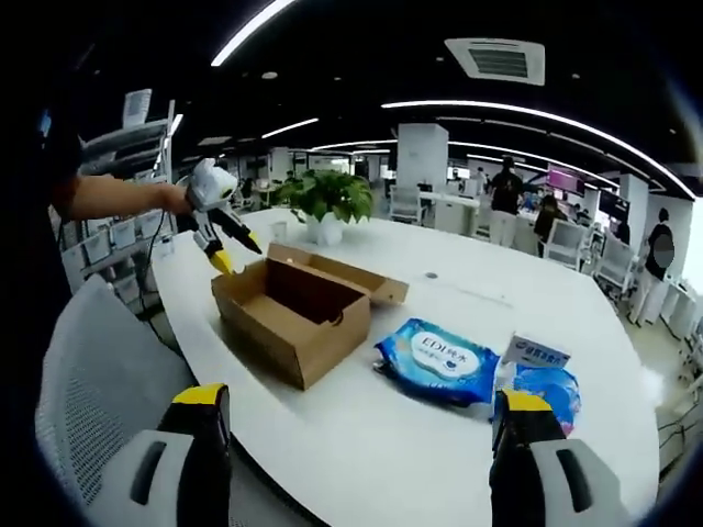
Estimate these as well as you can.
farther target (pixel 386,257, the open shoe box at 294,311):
pixel 386,257
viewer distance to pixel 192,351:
13.1 inches
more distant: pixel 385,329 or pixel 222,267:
pixel 385,329
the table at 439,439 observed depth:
8.8 inches
